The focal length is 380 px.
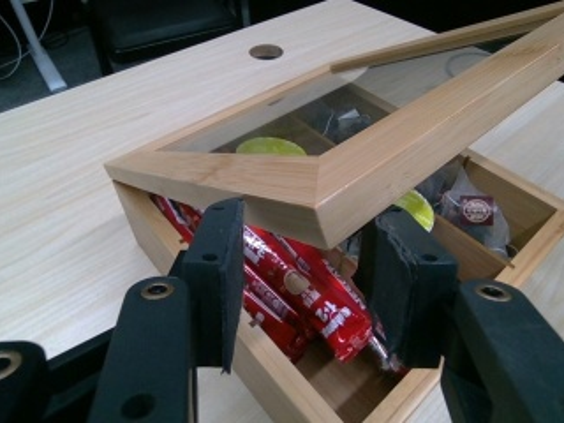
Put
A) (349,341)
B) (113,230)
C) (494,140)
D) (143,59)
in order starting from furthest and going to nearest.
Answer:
(143,59)
(494,140)
(113,230)
(349,341)

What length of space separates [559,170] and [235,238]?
1.402 feet

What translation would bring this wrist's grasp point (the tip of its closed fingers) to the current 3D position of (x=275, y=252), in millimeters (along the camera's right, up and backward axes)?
(-10, -17, -109)

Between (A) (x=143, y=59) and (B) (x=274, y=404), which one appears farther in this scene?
(A) (x=143, y=59)

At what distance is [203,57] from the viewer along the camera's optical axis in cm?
54.3

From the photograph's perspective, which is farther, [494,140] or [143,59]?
[143,59]

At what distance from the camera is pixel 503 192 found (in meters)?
0.283

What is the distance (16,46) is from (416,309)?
231.0 centimetres

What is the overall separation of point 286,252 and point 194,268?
0.155 m

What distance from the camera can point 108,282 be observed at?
29.5 cm

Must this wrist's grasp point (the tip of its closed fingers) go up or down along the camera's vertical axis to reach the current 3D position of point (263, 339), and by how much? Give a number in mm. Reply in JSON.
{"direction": "down", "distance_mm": 57}

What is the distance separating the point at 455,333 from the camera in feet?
0.227

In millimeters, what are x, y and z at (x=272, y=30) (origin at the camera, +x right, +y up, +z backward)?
(-16, 287, -605)

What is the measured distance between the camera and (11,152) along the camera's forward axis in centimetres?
39.6

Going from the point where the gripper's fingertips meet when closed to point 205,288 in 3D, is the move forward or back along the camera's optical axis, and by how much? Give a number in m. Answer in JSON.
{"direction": "back", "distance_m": 0.038}

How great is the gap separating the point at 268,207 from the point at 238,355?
143mm

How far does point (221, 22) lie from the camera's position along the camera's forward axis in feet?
3.677

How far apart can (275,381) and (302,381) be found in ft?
0.041

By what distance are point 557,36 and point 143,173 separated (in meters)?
0.208

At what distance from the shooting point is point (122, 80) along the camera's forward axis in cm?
49.7

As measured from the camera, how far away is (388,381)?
0.810ft

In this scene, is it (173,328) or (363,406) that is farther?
(363,406)

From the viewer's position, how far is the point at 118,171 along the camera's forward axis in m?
0.250

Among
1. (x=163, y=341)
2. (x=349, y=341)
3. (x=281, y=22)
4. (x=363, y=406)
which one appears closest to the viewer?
(x=163, y=341)

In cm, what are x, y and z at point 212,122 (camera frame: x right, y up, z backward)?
(-5.5, 7.0, -29.8)

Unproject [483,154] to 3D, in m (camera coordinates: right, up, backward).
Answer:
(0.213, 0.061, -0.409)

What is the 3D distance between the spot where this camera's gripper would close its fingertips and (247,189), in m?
0.022
